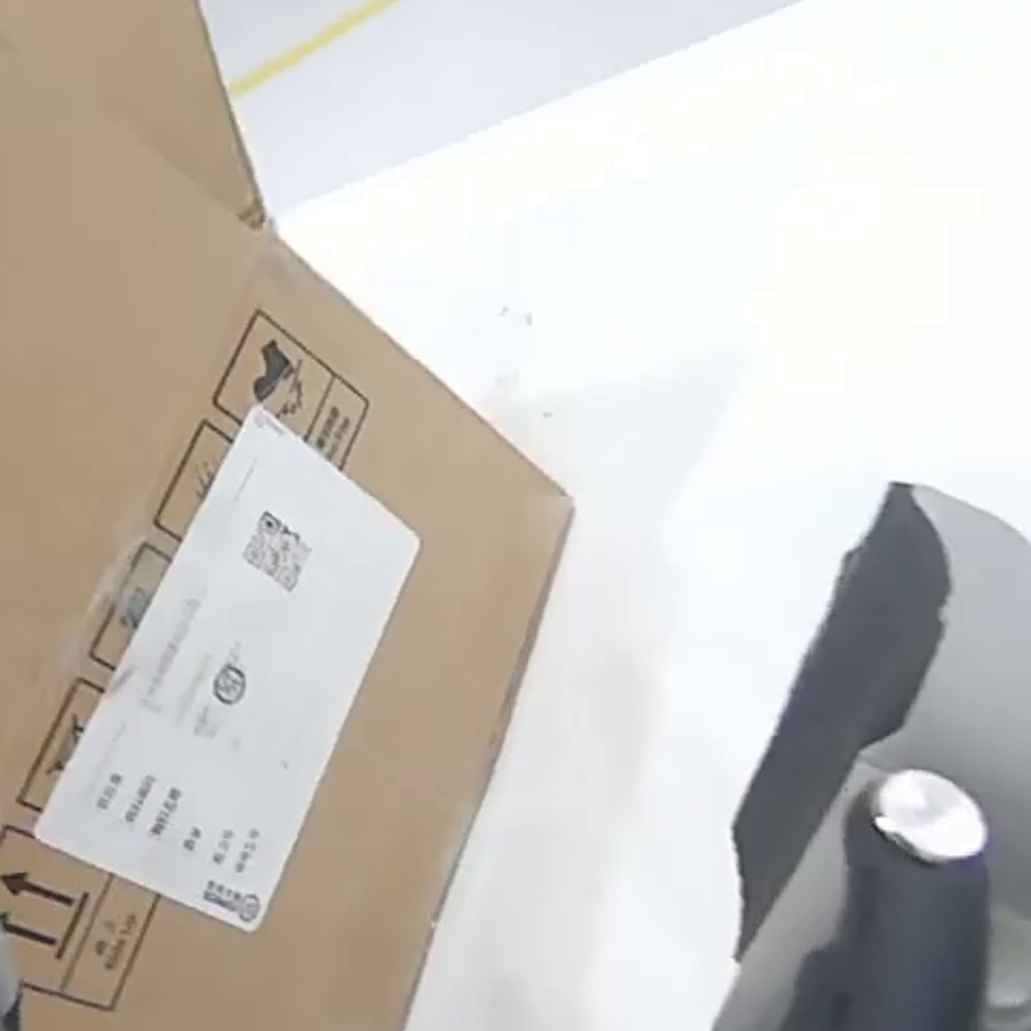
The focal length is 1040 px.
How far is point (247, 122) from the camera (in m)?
3.052
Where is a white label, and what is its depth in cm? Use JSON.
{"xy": [202, 756], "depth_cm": 28.2}
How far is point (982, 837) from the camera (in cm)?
7.2
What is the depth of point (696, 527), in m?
0.342
